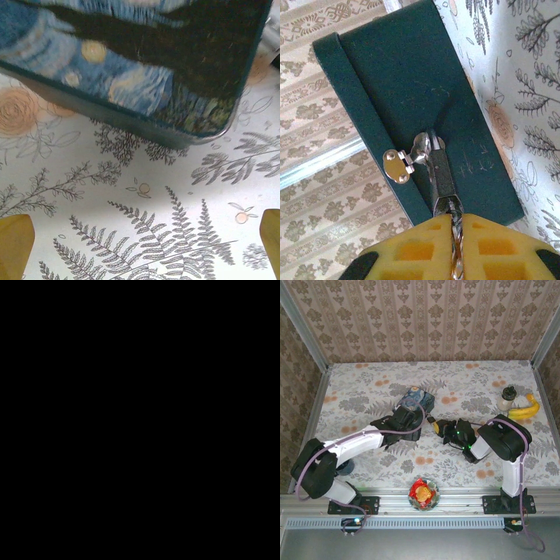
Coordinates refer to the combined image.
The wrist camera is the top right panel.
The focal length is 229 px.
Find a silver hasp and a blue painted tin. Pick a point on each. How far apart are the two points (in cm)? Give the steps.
Silver hasp: pixel (398, 165), depth ≈ 13.2 cm
Blue painted tin: pixel (417, 87), depth ≈ 13.8 cm
Gap in the image plane ≈ 4.8 cm
Depth gap = 13.8 - 13.2 = 0.6 cm
Total distance = √(gap in the image plane² + depth gap²) = √(4.8² + 0.6²) = 4.8 cm
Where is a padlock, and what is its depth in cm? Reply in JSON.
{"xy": [442, 172], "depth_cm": 10.8}
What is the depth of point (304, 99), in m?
0.56
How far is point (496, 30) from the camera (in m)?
0.08
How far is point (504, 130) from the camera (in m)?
0.12
